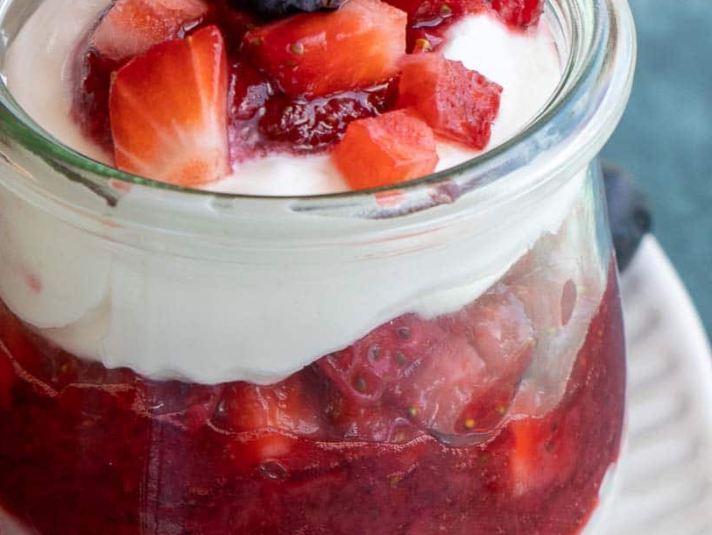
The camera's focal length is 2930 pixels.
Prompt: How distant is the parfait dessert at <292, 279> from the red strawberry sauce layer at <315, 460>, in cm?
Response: Approx. 2.1 centimetres

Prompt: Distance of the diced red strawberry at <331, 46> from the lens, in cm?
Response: Approx. 29.1 centimetres

